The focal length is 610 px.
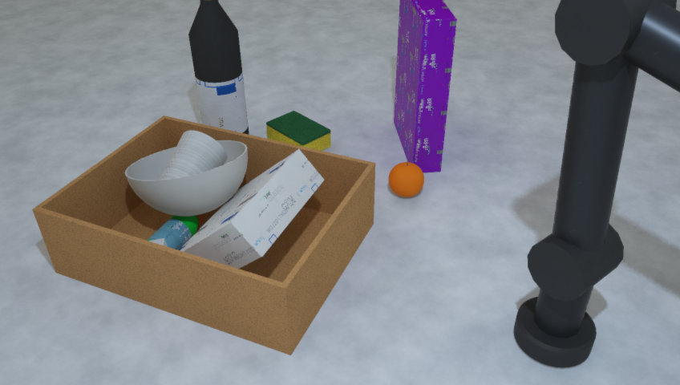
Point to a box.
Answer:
(257,213)

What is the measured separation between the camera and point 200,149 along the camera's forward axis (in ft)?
3.09

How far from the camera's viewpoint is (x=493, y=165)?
1.16 m

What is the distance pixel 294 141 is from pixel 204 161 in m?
0.27

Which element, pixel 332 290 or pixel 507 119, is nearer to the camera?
pixel 332 290

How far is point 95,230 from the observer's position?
81.8 centimetres

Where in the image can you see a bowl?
[190,188]

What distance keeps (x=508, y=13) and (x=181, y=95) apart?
40.77 inches

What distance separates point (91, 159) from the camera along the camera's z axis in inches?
46.68

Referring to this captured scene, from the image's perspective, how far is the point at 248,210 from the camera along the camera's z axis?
80.1 cm

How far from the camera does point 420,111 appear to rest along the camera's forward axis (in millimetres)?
1061

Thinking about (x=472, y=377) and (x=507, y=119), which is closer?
(x=472, y=377)

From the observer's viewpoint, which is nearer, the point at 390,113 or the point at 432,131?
the point at 432,131

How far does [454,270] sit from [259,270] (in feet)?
0.96

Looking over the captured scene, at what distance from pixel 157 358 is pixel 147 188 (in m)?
0.24

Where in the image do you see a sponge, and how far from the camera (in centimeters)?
(299, 131), 118.9 centimeters

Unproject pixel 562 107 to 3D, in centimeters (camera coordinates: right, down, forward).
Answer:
(49.3, -18.9, 134.9)

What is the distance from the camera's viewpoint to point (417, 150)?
110.7 centimetres

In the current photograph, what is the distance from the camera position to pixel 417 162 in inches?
44.17

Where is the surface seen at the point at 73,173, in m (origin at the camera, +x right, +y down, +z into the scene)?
(-0.501, -0.035, 1.144)
